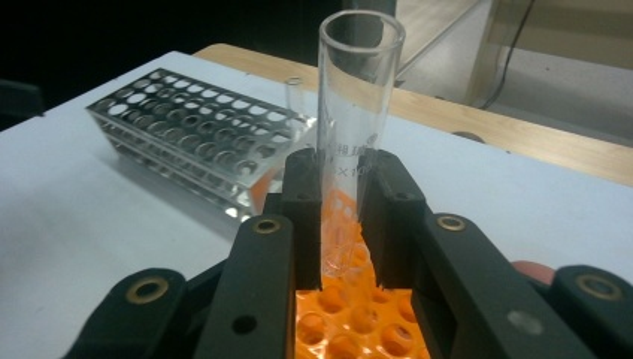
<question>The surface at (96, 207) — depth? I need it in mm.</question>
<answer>344 millimeters</answer>
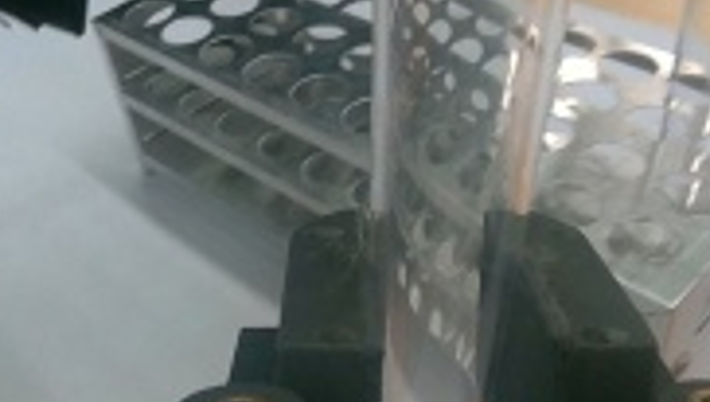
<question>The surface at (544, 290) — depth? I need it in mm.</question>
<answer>81 millimeters</answer>
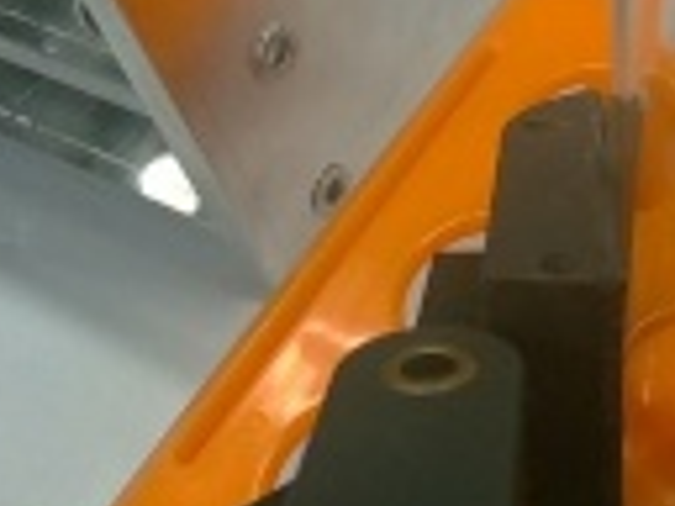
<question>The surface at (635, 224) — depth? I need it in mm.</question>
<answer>82 millimeters</answer>
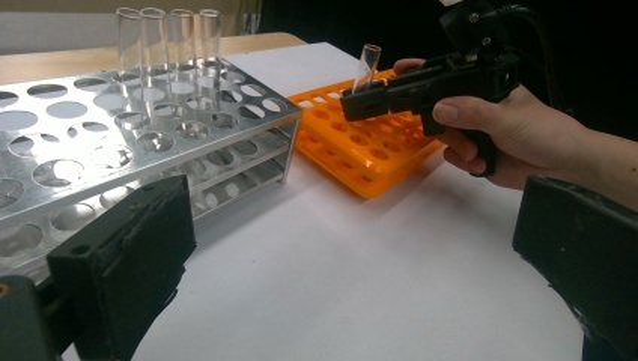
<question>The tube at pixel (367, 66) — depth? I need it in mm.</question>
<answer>278 millimeters</answer>
